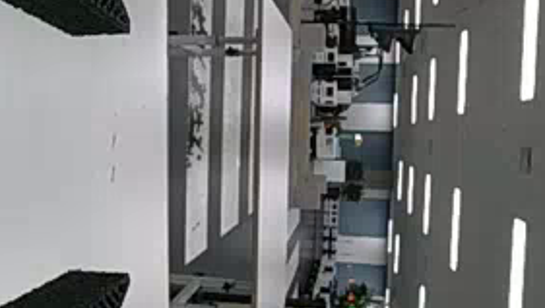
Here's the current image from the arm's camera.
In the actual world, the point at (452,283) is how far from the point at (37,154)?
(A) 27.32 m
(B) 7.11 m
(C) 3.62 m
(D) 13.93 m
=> B
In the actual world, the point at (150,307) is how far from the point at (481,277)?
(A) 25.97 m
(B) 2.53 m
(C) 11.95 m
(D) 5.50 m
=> D
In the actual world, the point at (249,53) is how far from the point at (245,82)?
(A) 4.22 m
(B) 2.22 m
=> B
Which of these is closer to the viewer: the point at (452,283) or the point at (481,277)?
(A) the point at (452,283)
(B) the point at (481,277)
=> B
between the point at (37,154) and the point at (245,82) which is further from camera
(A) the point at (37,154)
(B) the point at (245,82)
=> B
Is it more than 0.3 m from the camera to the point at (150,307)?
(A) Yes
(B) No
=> A
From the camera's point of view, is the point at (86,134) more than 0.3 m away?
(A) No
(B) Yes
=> B
